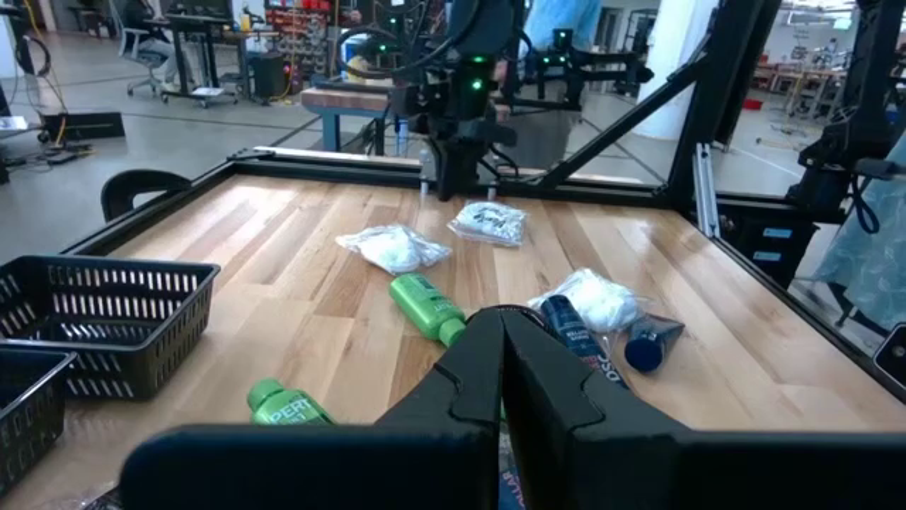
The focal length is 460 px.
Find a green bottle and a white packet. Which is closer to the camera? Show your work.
Green bottle: pixel (439, 319), depth ≈ 37.7 cm
White packet: pixel (391, 245), depth ≈ 49.8 cm
Comparison: 37.7 < 49.8
Closer to the camera: green bottle
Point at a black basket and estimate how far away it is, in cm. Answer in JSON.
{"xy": [118, 310], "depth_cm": 37.1}
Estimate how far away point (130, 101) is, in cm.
436.3
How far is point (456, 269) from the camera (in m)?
0.51
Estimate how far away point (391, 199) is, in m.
0.70
